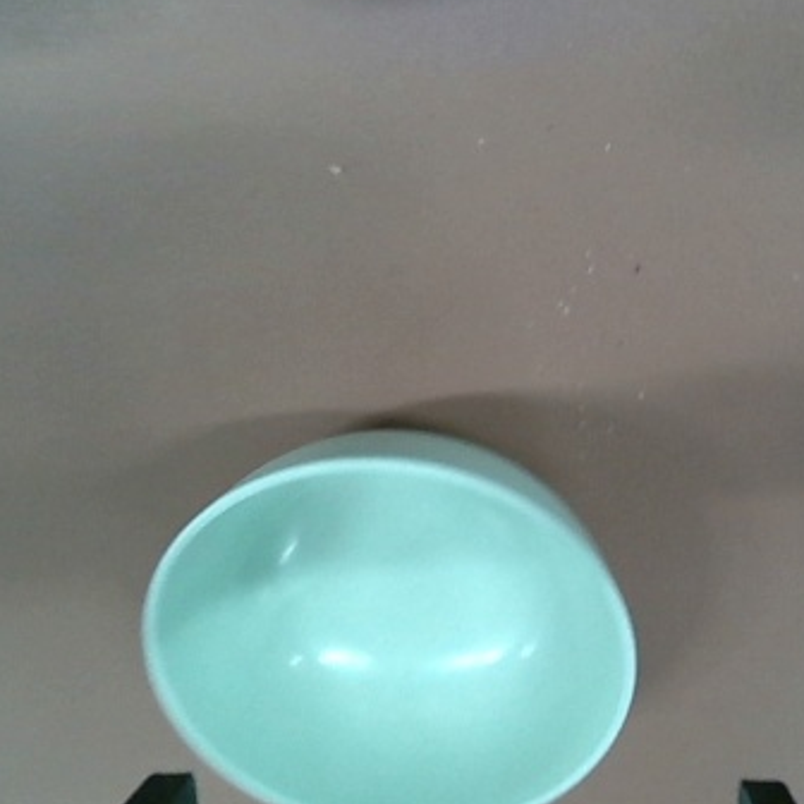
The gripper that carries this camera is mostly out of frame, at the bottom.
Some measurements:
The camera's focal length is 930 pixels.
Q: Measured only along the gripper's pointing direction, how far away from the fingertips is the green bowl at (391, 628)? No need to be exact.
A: Around 14 cm to go.
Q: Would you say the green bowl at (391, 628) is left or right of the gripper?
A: Looks like left.
